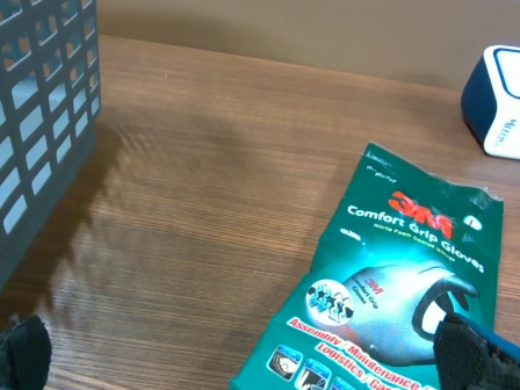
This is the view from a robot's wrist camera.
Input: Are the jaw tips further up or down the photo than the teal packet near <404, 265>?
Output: down
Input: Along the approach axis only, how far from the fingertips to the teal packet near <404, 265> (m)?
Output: 0.155 m
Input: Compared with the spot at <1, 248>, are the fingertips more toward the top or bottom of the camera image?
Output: bottom
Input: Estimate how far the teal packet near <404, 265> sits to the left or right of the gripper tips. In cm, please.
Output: right 11.7 cm
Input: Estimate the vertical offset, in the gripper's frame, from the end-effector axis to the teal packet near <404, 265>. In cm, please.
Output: down 8.9 cm
